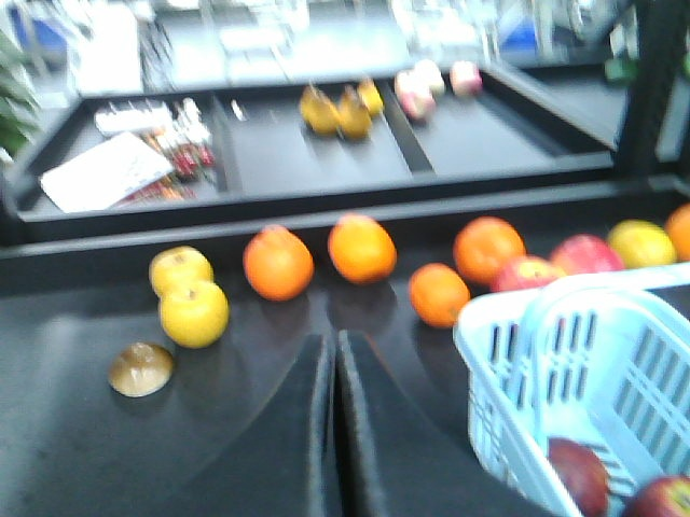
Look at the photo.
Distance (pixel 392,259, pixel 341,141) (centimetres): 54.9
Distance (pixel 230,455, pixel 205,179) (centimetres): 105.5
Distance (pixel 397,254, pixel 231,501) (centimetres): 78.5
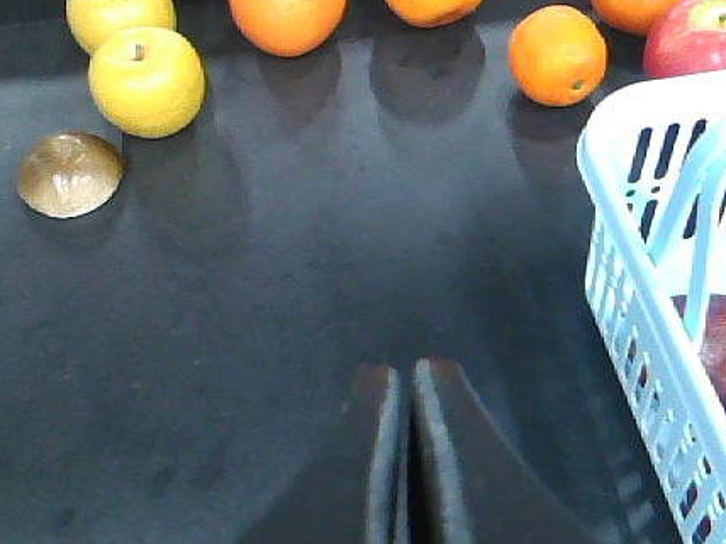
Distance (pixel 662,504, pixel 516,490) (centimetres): 42.3
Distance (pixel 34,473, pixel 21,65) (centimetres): 36.0
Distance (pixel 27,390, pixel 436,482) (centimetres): 48.4
